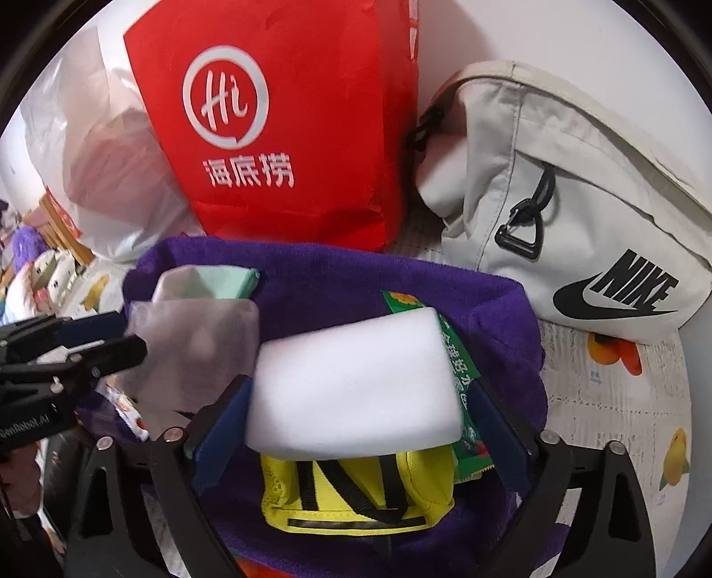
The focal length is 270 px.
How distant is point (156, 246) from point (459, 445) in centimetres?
31.0

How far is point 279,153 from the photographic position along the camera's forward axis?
0.166 metres

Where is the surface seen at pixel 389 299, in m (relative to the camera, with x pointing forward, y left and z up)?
(0.172, -0.017, 0.002)

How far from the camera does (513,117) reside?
0.390ft

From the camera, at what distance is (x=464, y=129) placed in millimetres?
151

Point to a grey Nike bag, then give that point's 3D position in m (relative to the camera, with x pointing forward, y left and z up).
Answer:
[579,200], at (0.121, -0.134, 0.063)

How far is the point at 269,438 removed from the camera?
0.090m

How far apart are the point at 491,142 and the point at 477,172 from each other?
0.025m

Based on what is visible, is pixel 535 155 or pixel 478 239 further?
pixel 478 239

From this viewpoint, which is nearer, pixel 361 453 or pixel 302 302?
pixel 361 453

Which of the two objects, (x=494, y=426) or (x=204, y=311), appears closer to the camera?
(x=494, y=426)

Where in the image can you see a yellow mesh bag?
(357, 498)

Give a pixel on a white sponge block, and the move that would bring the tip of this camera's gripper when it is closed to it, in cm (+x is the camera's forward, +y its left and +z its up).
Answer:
[357,382], offset (-3.3, 0.3, 0.8)

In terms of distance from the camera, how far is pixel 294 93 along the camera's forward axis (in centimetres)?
12.7

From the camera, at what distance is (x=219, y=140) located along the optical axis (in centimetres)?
16.5

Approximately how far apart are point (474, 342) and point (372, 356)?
9.5 cm

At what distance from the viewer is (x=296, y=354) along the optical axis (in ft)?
0.348

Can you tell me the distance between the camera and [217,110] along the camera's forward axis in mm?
142

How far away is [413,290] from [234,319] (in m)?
0.136

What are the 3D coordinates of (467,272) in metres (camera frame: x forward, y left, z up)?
(0.182, -0.075, 0.021)

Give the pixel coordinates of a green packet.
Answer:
(462, 391)
